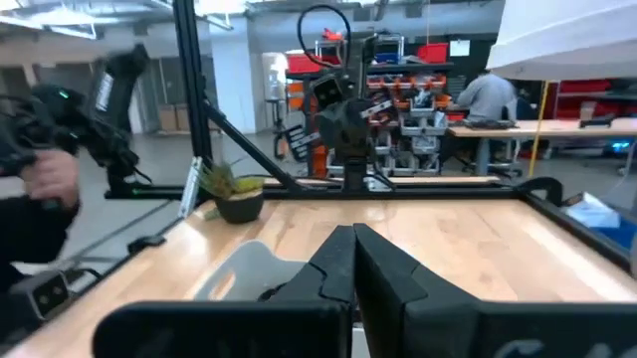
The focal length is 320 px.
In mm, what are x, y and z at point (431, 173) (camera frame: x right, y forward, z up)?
(759, 2188, 49)

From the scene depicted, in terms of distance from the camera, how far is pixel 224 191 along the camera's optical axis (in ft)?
2.027

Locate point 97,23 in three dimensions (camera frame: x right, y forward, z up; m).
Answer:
(-3.175, 4.554, 2.246)

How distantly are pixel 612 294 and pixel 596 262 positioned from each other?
0.085m

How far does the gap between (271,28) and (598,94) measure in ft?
13.529

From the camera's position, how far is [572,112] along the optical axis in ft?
11.533

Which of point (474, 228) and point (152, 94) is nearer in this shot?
point (474, 228)

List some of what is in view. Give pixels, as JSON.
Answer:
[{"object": "person", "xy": [489, 94]}]

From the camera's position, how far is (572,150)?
3.739 m

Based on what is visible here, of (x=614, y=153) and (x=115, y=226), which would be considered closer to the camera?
(x=115, y=226)

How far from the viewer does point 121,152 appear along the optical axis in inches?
30.69

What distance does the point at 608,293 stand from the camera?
15.36 inches

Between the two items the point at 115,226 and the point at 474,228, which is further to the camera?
the point at 115,226

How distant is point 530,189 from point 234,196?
633 mm

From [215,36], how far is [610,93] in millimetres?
4930

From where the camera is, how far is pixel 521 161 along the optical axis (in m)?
3.675

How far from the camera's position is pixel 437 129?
212.6 cm

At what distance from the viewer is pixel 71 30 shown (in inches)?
177.36
